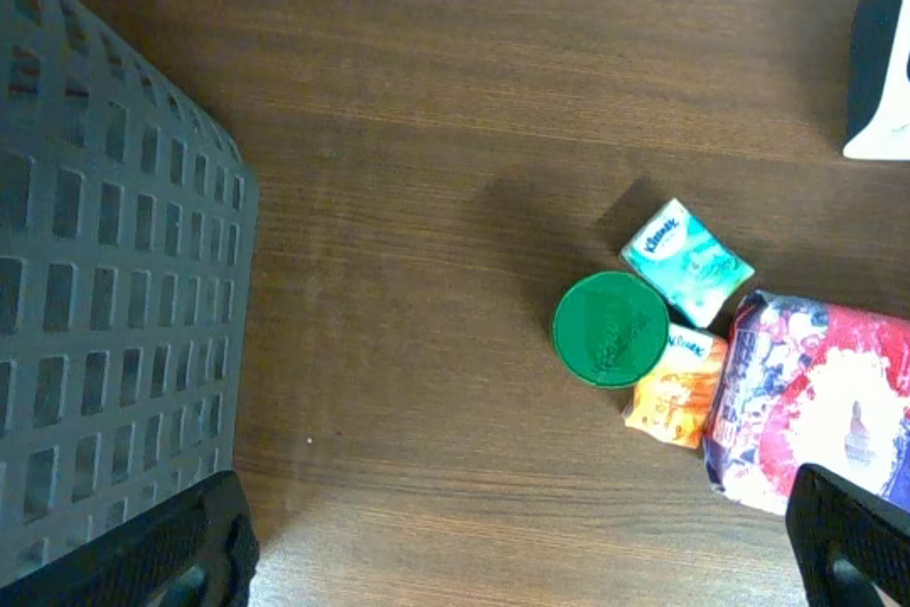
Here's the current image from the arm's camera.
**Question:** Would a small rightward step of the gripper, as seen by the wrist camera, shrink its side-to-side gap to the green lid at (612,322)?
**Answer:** Yes.

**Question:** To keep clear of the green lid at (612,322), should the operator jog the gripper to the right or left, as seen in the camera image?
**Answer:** Left.

